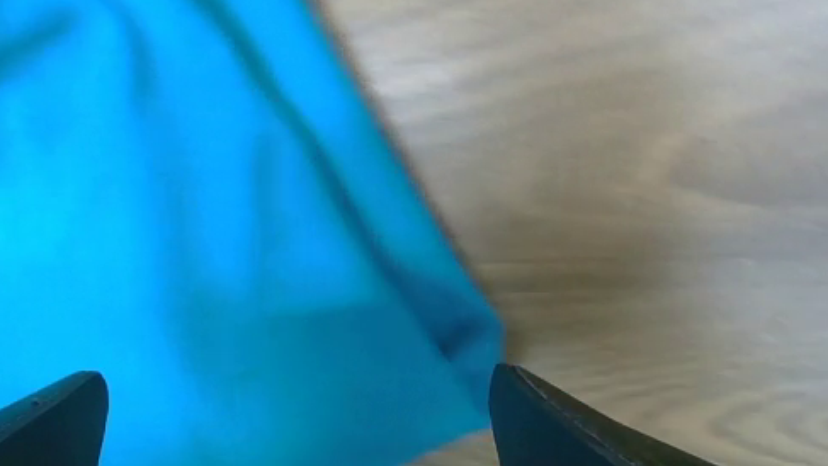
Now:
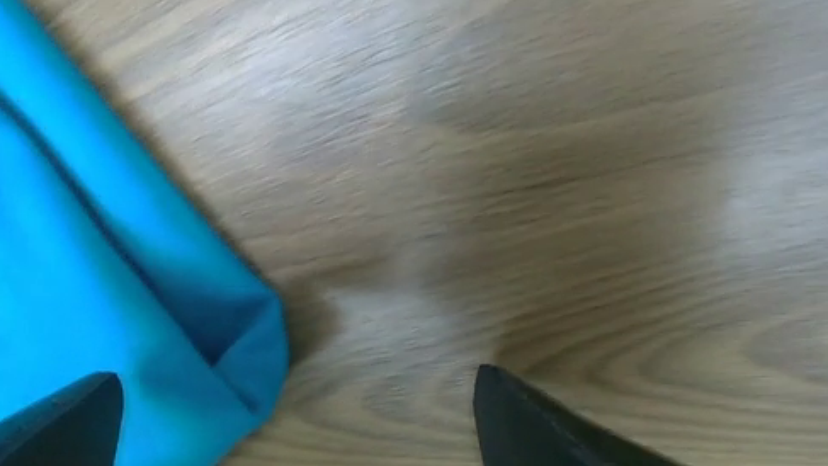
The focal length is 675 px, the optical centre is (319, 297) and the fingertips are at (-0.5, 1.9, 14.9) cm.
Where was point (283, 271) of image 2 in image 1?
[508, 296]
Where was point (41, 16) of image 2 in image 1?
[336, 39]
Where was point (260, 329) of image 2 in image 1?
[485, 341]
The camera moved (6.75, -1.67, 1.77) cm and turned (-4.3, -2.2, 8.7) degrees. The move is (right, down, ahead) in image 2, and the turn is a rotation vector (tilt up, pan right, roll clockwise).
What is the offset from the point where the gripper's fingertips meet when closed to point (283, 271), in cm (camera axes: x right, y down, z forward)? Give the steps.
Same point in image 1: (508, 296)
Lens distortion: small
Without the rotation = (508, 296) rotated by (4.3, 2.2, -8.7) degrees = (531, 214)
Parallax in x = 531 - 283 = 248 px
Pixels from centre = 531 - 319 = 212 px
Depth = (focal length × move right - pixels from centre × move ahead) / parallax = (675 × 6.75 - 212 × 1.77) / 248 = (4556.25 - 375.24) / 248 = 4181.01 / 248 = 16.9 cm
Right of the camera = (x - centre x) × depth / focal length = (283 - 319) × 16.9 / 675 = -0.9 cm
Down from the camera = (y - centre y) × depth / focal length = (271 - 297) × 16.9 / 675 = -0.7 cm
Offset = (right, down, depth) - fingertips = (-0.9, -0.7, 16.9) - (-0.5, 1.9, 14.9) = (-0.4, -2.6, 2.0) cm
Between the fingers? no
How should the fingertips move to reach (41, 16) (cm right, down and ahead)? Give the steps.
Same point in image 1: (336, 39)
Lens distortion: small
Without the rotation = (336, 39) rotated by (4.3, 2.2, -8.7) degrees = (318, -22)
Parallax in x = 318 - 41 = 277 px
Pixels from centre = 318 - 319 = -1 px
Depth = (focal length × move right - pixels from centre × move ahead) / parallax = (675 × 6.75 - (-1) × 1.77) / 277 = (4556.25 - (-1.77)) / 277 = 4558.02 / 277 = 16.5 cm
Right of the camera ≈ -6.9 cm
Down from the camera ≈ -7.0 cm
Offset = (right, down, depth) - fingertips = (-6.9, -7.0, 16.5) - (-0.5, 1.9, 14.9) = (-6.4, -8.9, 1.6) cm
Between the fingers? no
